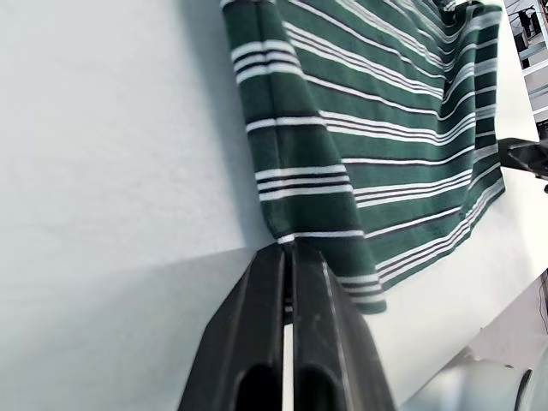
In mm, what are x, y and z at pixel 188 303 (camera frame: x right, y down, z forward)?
(-28, 25, 80)

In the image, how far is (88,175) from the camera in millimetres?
69

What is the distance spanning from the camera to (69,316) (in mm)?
64

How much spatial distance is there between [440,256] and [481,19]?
0.233 meters

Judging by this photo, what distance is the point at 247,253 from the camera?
0.093 meters

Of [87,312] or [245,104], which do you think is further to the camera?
[245,104]

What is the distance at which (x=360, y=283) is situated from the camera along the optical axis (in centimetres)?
9.5

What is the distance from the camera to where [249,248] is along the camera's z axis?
93mm

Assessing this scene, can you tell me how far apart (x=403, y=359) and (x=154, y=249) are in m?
0.146

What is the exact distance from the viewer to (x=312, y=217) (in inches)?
3.65

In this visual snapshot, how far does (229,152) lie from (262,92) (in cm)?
2.4

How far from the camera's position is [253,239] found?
9.4 cm

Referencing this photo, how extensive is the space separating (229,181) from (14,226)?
0.056 metres

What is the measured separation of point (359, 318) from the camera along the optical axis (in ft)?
0.214

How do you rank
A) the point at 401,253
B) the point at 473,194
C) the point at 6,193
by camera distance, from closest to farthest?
1. the point at 6,193
2. the point at 401,253
3. the point at 473,194

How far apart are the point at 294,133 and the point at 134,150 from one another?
0.051m

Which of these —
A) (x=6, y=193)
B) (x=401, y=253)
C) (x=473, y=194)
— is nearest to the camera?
(x=6, y=193)

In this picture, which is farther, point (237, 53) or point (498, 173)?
point (498, 173)

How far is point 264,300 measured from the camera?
65 mm

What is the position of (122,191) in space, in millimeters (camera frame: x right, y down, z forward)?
(-44, -9, 73)

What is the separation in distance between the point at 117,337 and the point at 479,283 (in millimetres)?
262

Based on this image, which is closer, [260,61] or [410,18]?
[260,61]

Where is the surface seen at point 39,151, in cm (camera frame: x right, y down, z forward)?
(-5.9, -1.8, 6.4)
